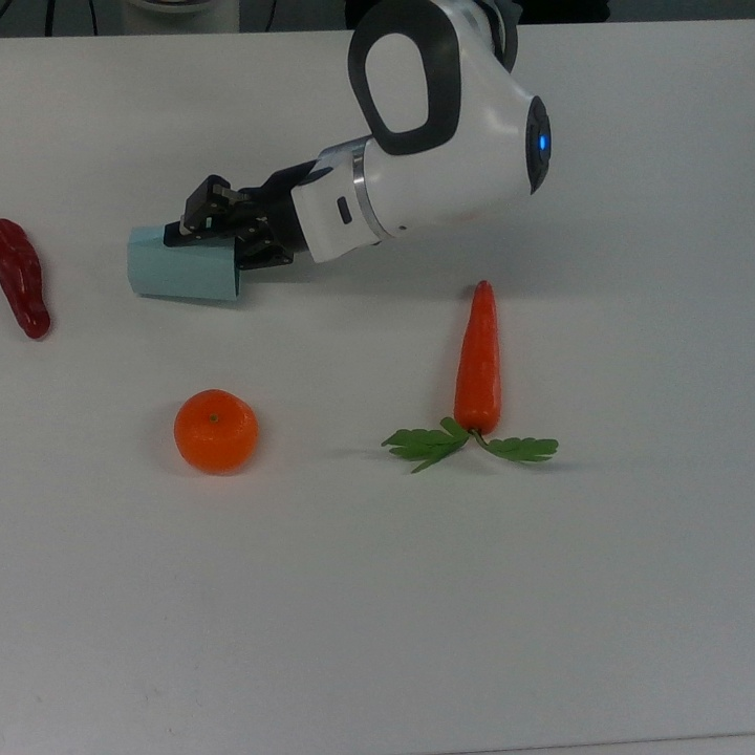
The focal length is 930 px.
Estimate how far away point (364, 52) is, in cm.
70.0
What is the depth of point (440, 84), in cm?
68.2
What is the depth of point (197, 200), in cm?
83.2
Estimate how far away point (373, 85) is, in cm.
70.1
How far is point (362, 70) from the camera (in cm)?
70.1
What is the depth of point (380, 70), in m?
0.696
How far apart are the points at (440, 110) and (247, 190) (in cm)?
19.8
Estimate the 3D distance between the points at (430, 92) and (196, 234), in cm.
26.9
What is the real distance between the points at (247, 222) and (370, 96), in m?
0.177
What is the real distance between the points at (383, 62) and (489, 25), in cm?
10.8
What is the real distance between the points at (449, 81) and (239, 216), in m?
0.226
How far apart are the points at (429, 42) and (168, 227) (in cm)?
31.3
